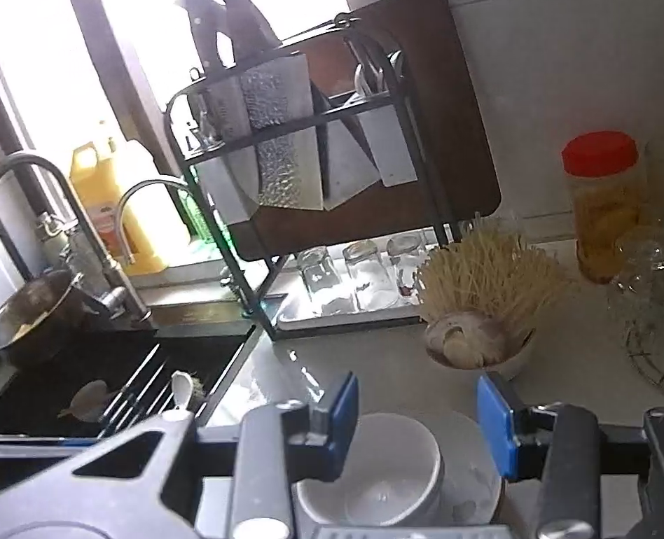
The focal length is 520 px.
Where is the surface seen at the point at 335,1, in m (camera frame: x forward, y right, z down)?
(0.633, -0.005, -0.359)

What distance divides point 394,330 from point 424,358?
7.6 cm

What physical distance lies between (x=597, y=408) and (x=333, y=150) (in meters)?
0.394

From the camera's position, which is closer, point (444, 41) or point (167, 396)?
point (444, 41)

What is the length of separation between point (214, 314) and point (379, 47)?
0.552 meters

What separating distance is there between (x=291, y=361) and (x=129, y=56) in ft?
2.294

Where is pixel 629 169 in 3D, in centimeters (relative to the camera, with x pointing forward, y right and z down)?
(51.1, 33.3, -11.5)

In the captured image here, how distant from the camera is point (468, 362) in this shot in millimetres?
471

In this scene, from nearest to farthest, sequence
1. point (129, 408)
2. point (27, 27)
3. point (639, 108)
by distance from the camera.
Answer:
1. point (639, 108)
2. point (129, 408)
3. point (27, 27)

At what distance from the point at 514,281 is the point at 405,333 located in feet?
0.634

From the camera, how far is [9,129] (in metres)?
1.198

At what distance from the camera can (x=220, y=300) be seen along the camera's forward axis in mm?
932

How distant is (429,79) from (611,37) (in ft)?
0.747

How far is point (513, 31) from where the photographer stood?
0.549 m

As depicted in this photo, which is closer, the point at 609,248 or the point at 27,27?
the point at 609,248

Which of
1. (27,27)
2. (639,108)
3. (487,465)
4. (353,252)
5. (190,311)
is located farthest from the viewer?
(27,27)

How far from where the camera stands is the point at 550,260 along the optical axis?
507mm

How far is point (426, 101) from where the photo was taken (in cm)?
58.2

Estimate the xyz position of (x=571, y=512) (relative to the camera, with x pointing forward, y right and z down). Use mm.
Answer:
(57, 30, 32)

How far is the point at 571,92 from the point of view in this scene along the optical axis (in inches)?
22.08

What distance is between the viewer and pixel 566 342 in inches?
20.73

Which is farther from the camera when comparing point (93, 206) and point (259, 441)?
point (93, 206)

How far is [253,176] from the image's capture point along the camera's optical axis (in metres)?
0.619
